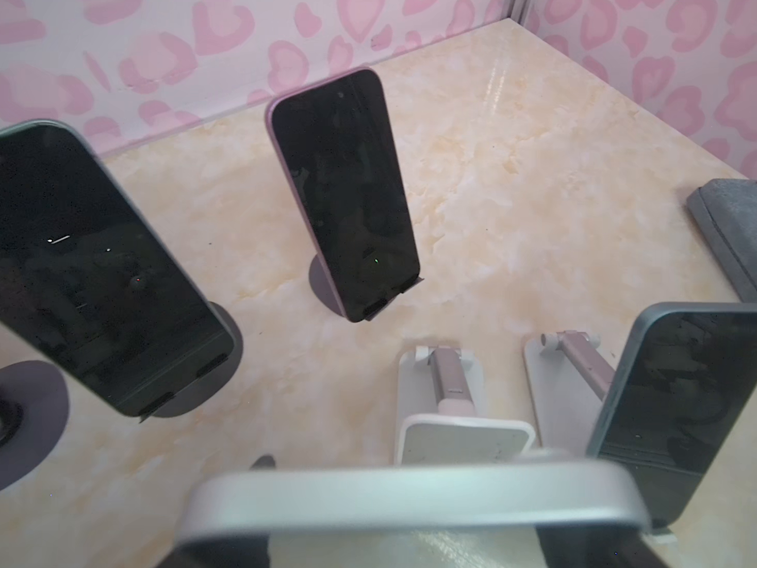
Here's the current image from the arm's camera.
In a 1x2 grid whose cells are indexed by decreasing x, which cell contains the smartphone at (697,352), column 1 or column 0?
column 0
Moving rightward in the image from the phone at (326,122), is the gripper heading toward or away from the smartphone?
toward
